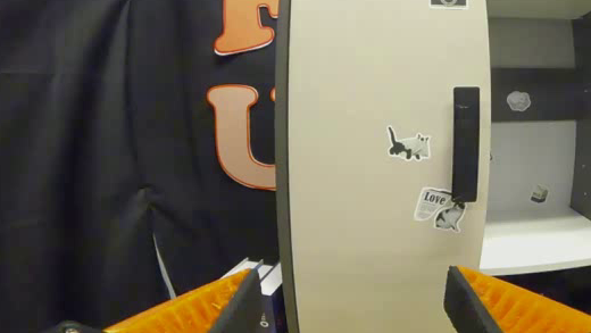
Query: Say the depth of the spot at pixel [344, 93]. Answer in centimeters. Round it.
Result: 44cm.
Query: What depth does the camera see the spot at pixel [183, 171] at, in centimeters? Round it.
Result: 107cm.
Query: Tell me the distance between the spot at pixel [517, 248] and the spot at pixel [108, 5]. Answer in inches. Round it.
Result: 48in.
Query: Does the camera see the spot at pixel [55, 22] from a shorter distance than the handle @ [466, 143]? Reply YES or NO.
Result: NO.
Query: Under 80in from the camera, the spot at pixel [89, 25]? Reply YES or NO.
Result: YES.
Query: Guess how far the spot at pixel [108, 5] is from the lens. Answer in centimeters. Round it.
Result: 89cm.
